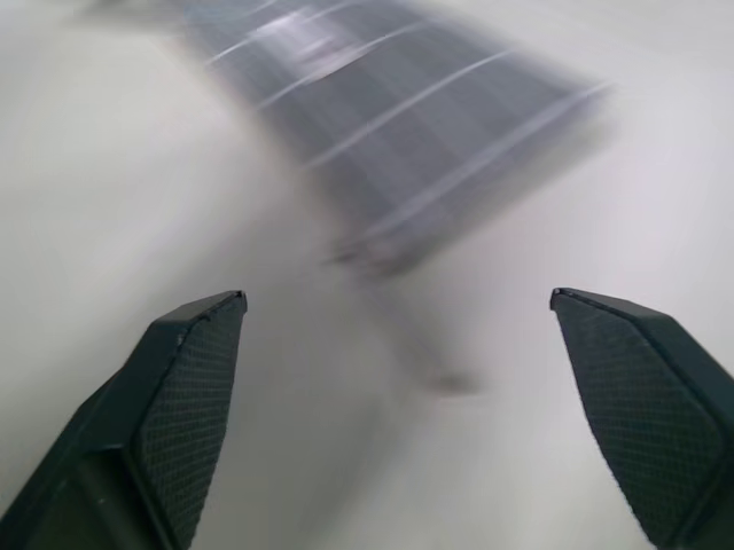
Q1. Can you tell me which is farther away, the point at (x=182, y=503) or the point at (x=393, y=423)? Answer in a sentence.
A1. The point at (x=393, y=423) is the farther one.

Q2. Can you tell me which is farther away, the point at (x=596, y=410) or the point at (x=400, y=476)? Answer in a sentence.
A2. The point at (x=400, y=476) is the farther one.

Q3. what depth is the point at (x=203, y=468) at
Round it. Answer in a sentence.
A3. It's roughly 0.07 meters from the lens.

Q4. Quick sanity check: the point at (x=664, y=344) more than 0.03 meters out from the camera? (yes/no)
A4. Yes.

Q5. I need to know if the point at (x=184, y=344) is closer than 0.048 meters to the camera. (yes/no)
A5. No.

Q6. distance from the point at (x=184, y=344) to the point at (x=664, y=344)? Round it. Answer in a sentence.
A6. I get 0.07 meters.

